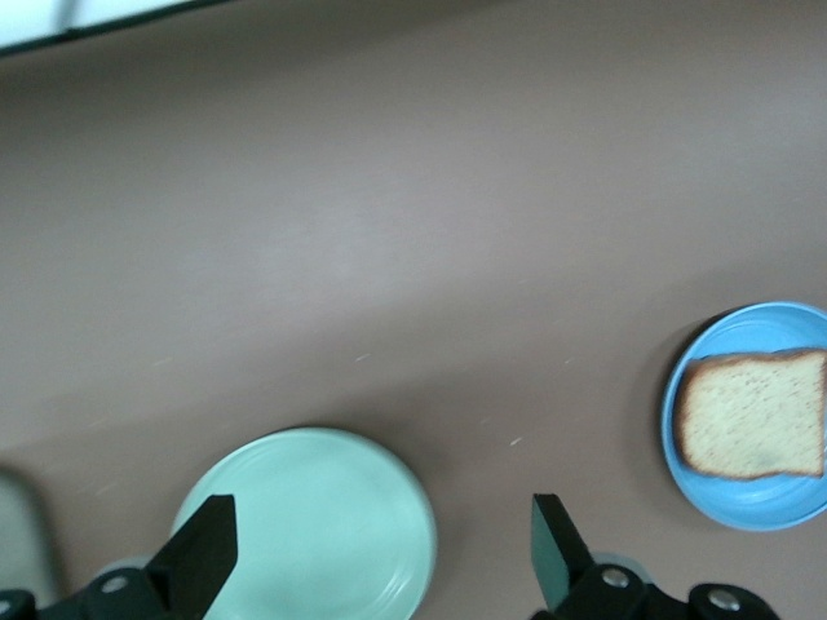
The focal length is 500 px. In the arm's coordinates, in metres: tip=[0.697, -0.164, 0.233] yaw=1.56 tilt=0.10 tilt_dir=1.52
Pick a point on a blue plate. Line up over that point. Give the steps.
Blue plate: at (773, 503)
Where the gripper would land: (374, 363)
Error right in the image ≈ 0.353 m
Error up in the image ≈ -0.140 m
Image right, in the arm's axes = (cos(yaw), sin(yaw)) = (cos(1.56), sin(1.56)) = (0.011, 1.000)
Image up, in the arm's axes = (-sin(yaw), cos(yaw)) = (-1.000, 0.011)
Move = error right × image right + error up × image up = 0.353 × (0.011, 1.000) + (-0.140) × (-1.000, 0.011) = (0.144, 0.351) m
New position = tip + move = (0.697, -0.164) + (0.144, 0.351) = (0.841, 0.187) m
Distance to move = √(0.144² + 0.351²) = 0.379 m
Already lined up (within 0.02 m)? 0.379 ≥ 0.02, so no
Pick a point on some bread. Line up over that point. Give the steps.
Bread: at (751, 410)
Where the gripper would land: (374, 363)
Error right in the image ≈ 0.322 m
Error up in the image ≈ -0.051 m
Image right, in the arm's axes = (cos(yaw), sin(yaw)) = (cos(1.56), sin(1.56)) = (0.011, 1.000)
Image up, in the arm's axes = (-sin(yaw), cos(yaw)) = (-1.000, 0.011)
Move = error right × image right + error up × image up = 0.322 × (0.011, 1.000) + (-0.051) × (-1.000, 0.011) = (0.055, 0.321) m
New position = tip + move = (0.697, -0.164) + (0.055, 0.321) = (0.752, 0.157) m
Distance to move = √(0.055² + 0.321²) = 0.326 m
Already lined up (within 0.02 m)? 0.326 ≥ 0.02, so no
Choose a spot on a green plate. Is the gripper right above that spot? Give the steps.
Green plate: at (337, 530)
Where the gripper would land: (374, 363)
Error right in the image ≈ -0.035 m
Error up in the image ≈ -0.136 m
Image right, in the arm's axes = (cos(yaw), sin(yaw)) = (cos(1.56), sin(1.56)) = (0.011, 1.000)
Image up, in the arm's axes = (-sin(yaw), cos(yaw)) = (-1.000, 0.011)
Move = error right × image right + error up × image up = -0.035 × (0.011, 1.000) + (-0.136) × (-1.000, 0.011) = (0.136, -0.036) m
New position = tip + move = (0.697, -0.164) + (0.136, -0.036) = (0.833, -0.200) m
Distance to move = √(0.136² + (-0.036)²) = 0.141 m
Lined up (within 0.02 m)? 0.141 ≥ 0.02, so no
